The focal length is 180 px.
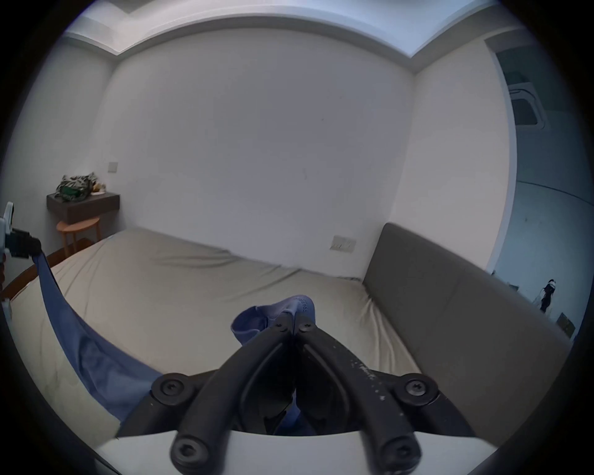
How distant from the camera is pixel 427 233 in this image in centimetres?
78.8

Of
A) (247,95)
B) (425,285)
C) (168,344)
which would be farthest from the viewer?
(247,95)

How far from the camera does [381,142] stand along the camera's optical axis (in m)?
1.030

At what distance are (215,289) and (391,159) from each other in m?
1.391

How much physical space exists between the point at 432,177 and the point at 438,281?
0.600m

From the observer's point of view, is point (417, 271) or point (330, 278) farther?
point (330, 278)

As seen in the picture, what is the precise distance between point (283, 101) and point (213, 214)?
0.908 m

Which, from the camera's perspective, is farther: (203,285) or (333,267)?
(333,267)

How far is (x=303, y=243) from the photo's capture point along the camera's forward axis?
4.025ft

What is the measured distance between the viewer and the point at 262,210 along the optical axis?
1.144 meters

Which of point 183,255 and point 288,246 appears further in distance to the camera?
point 288,246

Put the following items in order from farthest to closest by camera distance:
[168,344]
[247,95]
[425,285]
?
[247,95]
[425,285]
[168,344]

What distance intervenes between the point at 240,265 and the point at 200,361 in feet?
2.327

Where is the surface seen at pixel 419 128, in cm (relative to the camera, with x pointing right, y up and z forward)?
(86.7, 78.0, 88.9)

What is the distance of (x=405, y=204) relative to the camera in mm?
1022

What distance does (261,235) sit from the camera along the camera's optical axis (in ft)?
3.921

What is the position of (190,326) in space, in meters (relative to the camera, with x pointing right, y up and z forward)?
(-0.410, -0.341, 0.538)

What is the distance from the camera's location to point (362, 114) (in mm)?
971

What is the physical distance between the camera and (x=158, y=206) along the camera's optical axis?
42.62 inches

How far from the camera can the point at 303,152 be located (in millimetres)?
1046

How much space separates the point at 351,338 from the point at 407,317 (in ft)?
1.008

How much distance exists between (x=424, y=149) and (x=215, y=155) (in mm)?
1385

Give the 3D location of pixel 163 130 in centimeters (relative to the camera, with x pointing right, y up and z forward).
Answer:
(-102.2, 82.1, 90.8)
